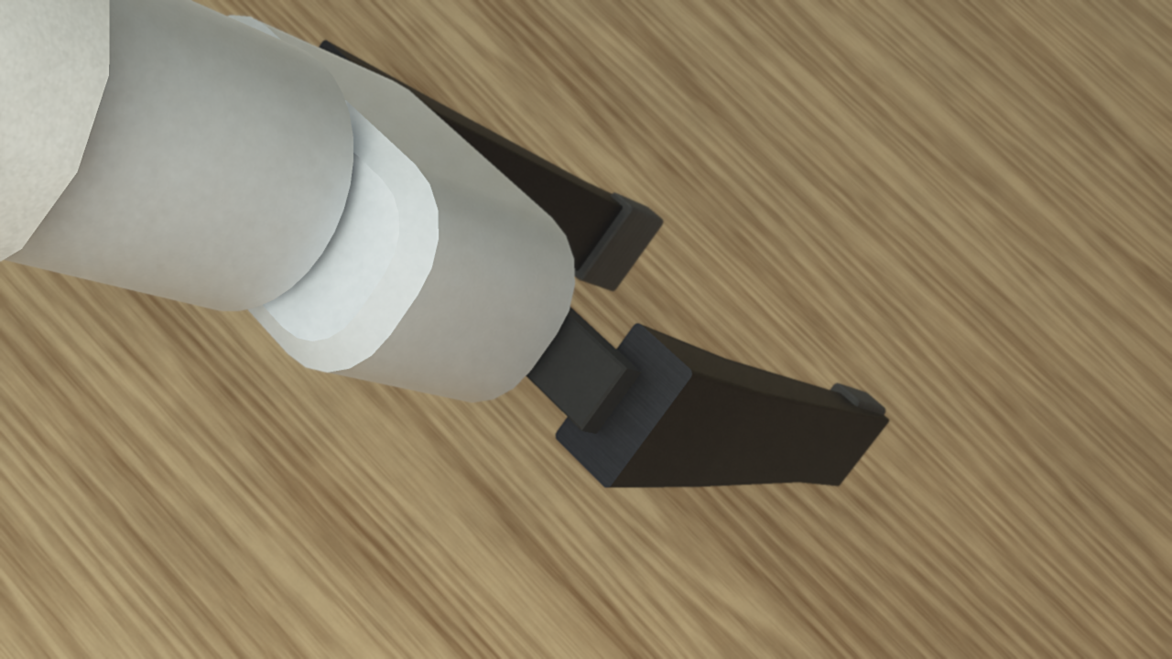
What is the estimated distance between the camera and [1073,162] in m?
0.65

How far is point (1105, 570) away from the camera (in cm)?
55.1

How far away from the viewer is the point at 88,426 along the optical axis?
480 millimetres

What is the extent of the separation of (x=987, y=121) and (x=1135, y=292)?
3.39 inches

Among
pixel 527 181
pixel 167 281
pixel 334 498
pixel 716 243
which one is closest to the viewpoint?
pixel 167 281

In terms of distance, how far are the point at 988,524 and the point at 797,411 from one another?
223mm

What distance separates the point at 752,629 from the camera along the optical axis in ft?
1.65

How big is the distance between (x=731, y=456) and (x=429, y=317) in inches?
3.41

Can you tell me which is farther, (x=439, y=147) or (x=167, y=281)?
(x=439, y=147)

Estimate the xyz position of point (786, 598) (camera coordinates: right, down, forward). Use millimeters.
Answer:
(61, 81, 512)

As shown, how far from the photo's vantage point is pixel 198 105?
0.24 m

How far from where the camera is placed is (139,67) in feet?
0.76

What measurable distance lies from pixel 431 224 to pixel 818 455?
5.64 inches

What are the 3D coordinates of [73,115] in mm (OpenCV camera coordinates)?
(-65, -27, 214)

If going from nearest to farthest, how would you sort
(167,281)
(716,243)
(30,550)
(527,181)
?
(167,281)
(527,181)
(30,550)
(716,243)

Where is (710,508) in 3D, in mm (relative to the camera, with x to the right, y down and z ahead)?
(38, 55, 522)

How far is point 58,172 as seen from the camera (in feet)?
0.71

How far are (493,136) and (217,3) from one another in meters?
0.22

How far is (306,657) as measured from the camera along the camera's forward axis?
461 millimetres

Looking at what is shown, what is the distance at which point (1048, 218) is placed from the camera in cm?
63.1

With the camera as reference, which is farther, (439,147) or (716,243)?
(716,243)

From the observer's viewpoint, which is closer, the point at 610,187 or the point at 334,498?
the point at 334,498

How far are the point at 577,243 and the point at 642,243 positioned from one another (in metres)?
0.02
